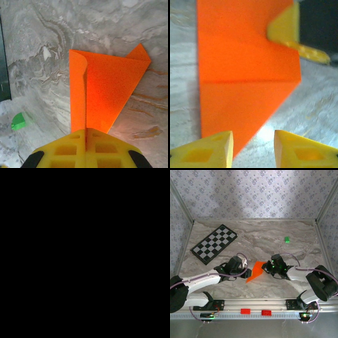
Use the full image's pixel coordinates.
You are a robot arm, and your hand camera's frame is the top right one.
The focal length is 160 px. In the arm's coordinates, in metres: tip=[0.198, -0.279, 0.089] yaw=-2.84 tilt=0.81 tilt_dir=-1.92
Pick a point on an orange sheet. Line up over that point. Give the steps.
Orange sheet: at (245, 43)
Going straight down, the gripper lands at: (216, 127)
Error right in the image ~ 0.022 m
Error up in the image ~ 0.082 m
Image right, in the arm's axes = (cos(yaw), sin(yaw)) = (cos(-2.84), sin(-2.84)) = (-0.955, -0.297)
Image up, in the arm's axes = (-sin(yaw), cos(yaw)) = (0.297, -0.955)
Move = error right * image right + error up * image up = 0.022 * (-0.955, -0.297) + 0.082 * (0.297, -0.955) = (0.003, -0.085) m
Goal = tip + move = (0.198, -0.279) + (0.003, -0.085) = (0.201, -0.364) m
Distance to move = sqrt(0.003**2 + (-0.085)**2) = 0.085 m
Lined up before the move (within 0.02 m)? 0.085 >= 0.02, so no
